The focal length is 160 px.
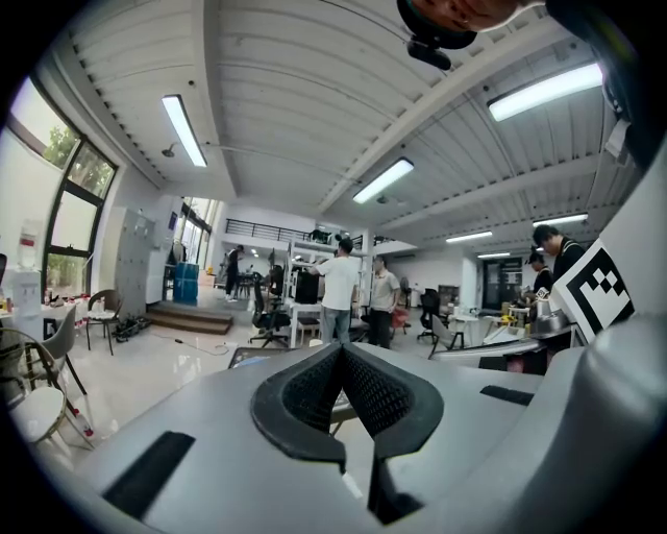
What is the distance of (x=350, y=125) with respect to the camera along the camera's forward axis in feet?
4.77

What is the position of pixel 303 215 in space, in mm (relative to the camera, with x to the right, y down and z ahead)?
(-821, -1190, 3576)

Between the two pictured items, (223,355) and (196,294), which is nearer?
(223,355)

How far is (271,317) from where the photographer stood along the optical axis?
2.25 m

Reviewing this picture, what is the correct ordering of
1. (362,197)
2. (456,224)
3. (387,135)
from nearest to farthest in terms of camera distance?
1. (387,135)
2. (362,197)
3. (456,224)

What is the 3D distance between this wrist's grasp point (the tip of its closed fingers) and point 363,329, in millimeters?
3670

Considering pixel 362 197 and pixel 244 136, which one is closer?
pixel 244 136

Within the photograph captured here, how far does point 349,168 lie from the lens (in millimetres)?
2226

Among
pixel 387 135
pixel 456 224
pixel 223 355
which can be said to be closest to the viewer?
pixel 387 135

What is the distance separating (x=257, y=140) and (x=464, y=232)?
5.24 meters

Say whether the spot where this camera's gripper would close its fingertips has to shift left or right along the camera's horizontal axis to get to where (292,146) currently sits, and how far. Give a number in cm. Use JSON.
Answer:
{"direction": "left", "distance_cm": 64.1}

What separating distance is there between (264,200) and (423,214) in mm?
3524

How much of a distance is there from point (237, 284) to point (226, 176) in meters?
3.24

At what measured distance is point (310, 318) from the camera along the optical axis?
2.78 metres

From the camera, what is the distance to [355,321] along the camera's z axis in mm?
3741

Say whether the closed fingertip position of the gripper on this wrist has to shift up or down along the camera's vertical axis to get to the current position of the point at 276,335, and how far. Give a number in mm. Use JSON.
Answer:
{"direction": "down", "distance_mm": 1111}

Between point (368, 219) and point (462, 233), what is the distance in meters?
2.89

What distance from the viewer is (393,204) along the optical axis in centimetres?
321.1

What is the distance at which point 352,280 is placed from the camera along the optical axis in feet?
6.44

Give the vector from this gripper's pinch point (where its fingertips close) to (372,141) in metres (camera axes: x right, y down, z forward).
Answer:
(0.416, -1.614, 1.545)

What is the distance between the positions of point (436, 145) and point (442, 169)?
50.8 centimetres

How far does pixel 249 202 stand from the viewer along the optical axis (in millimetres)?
3062

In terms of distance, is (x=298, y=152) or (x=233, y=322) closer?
(x=298, y=152)

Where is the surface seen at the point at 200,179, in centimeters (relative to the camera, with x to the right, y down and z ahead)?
(-275.2, -171.5, 231.8)

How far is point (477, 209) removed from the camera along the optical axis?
2.59m

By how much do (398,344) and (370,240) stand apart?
2.69 m

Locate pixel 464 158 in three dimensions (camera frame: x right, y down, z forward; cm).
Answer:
(170.2, -146.4, 155.0)
